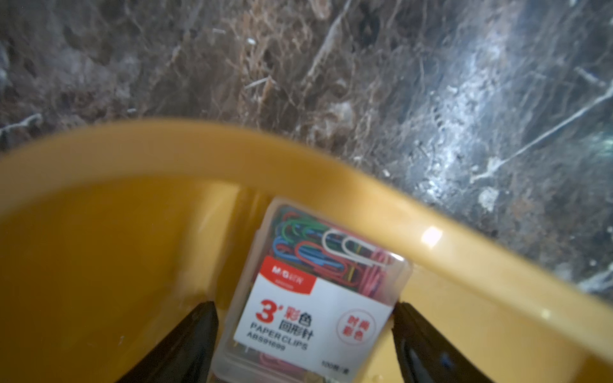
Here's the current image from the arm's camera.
### quick check: the marble located at <456, 97> left or right of the tool tip
Return JSON.
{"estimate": "right"}

